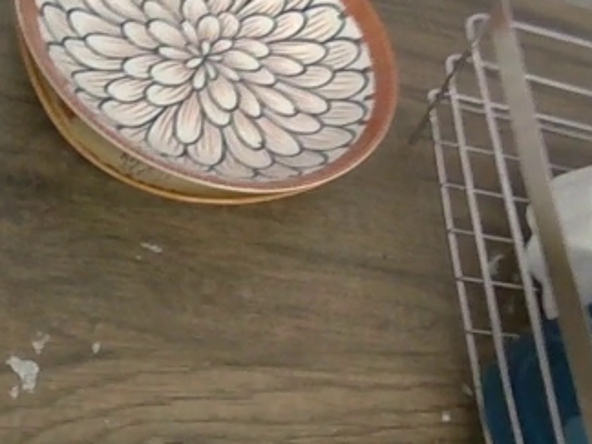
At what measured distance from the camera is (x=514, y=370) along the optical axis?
0.352 meters

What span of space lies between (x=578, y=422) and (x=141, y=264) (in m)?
0.209

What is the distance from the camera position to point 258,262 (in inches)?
14.57

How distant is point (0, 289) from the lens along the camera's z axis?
306mm

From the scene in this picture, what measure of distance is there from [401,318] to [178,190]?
14.1cm

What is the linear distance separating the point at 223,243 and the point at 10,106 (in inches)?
5.05

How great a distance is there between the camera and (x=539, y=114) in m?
0.535

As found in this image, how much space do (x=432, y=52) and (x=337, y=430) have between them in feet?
0.959

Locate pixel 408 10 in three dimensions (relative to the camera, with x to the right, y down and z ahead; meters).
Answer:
(0.080, -0.152, 0.532)

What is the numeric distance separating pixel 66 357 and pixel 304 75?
0.212 metres

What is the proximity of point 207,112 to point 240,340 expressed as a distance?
0.121 m

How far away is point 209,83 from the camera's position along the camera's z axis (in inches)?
15.30

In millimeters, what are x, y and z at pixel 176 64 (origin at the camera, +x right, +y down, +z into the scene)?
(-65, -84, 385)

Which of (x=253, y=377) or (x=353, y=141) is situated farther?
(x=353, y=141)

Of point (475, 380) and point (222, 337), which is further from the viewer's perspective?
point (475, 380)

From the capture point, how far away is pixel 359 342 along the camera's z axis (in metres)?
0.371

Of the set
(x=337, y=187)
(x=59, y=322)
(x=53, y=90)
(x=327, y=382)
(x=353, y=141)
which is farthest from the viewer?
(x=337, y=187)

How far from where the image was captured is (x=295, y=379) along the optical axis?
34.5 cm

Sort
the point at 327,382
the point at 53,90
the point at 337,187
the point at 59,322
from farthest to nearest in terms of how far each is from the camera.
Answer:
the point at 337,187
the point at 327,382
the point at 53,90
the point at 59,322

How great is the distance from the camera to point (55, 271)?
322mm

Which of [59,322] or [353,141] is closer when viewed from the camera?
[59,322]

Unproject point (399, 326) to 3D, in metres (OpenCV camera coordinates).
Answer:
(0.055, 0.056, 0.387)

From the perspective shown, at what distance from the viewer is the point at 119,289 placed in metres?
0.330
